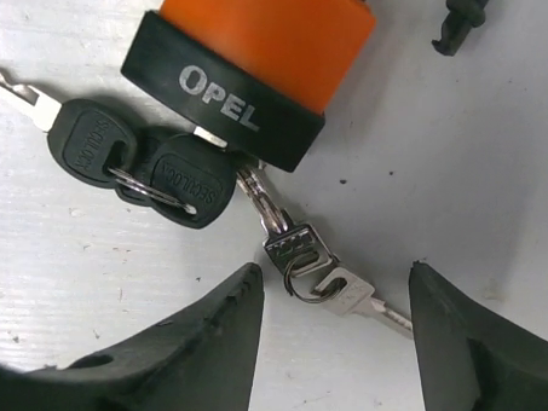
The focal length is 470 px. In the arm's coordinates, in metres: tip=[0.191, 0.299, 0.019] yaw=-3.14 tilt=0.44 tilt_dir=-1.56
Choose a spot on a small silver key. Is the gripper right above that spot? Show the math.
Small silver key: at (355, 297)
Where the gripper would land: (337, 271)
Offset right in the picture ≈ 0.006 m
Offset up in the picture ≈ -0.009 m
Picture right, in the arm's axes = (cos(yaw), sin(yaw)) = (cos(-3.14), sin(-3.14)) = (-1.000, -0.002)
Picture up, in the arm's axes = (-sin(yaw), cos(yaw)) = (0.002, -1.000)
Move = offset right * picture right + offset up * picture up = 0.006 * (-1.000, -0.002) + (-0.009) * (0.002, -1.000) = (-0.006, 0.009) m
Goal = tip + move = (0.191, 0.299) + (-0.006, 0.009) = (0.185, 0.308) m
Length of the move = sqrt((-0.006)^2 + 0.009^2) = 0.011 m
Lined up (within 0.02 m)? 0.011 < 0.02, so yes
